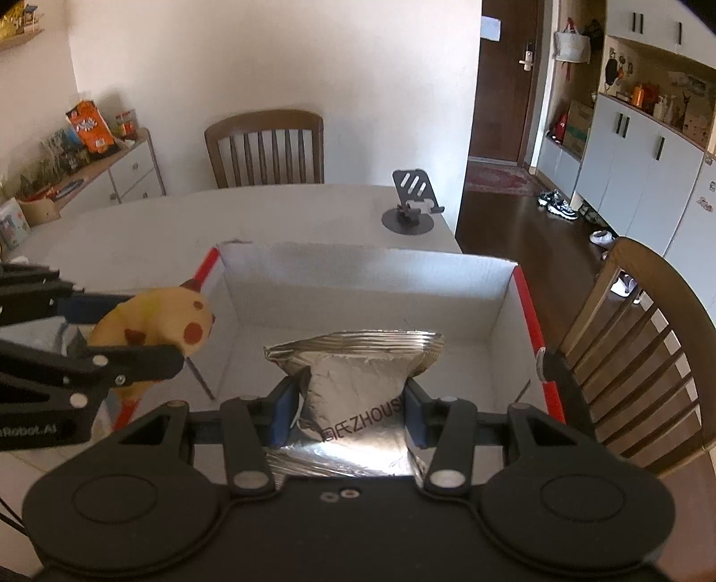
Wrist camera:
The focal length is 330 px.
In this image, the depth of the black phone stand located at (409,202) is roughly 45.7 centimeters.
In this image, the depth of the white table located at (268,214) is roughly 53.8 centimeters.
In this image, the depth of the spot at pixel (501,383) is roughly 27.6 centimeters.
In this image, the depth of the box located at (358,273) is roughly 29.7 centimeters.
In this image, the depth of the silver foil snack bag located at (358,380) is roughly 13.0 centimeters.
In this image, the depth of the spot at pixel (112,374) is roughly 10.9 centimeters.
